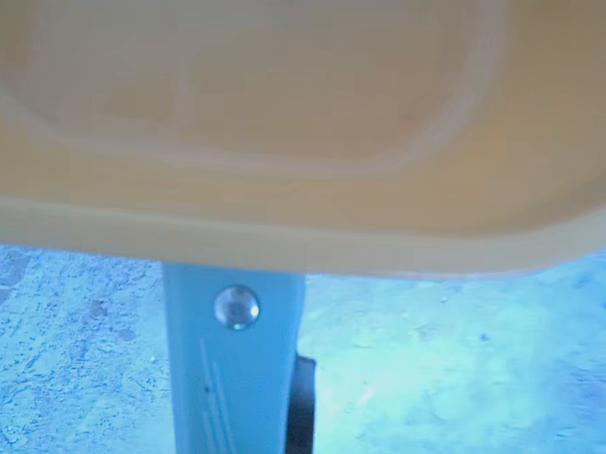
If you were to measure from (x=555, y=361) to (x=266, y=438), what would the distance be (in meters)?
0.14

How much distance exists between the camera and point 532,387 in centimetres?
17.7

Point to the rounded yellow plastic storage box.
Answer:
(107,223)

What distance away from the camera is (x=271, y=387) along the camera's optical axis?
7.1 centimetres

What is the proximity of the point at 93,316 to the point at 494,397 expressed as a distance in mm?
151

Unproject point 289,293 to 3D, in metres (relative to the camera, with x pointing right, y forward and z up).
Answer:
(-0.002, 0.069, -0.010)

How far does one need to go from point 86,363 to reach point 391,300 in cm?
11.1

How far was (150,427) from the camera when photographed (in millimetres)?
160

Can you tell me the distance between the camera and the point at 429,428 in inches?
6.89

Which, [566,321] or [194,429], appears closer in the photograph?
[194,429]

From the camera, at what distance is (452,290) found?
6.47 inches

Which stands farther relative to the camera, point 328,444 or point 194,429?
point 328,444

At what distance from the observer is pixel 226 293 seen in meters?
0.07

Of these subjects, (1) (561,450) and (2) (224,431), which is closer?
(2) (224,431)

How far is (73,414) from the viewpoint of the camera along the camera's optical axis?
156mm

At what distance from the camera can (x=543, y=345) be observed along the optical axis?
0.17 m

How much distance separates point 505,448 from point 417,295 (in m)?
0.07

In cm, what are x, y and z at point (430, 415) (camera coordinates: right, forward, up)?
(4.8, 17.4, -6.9)
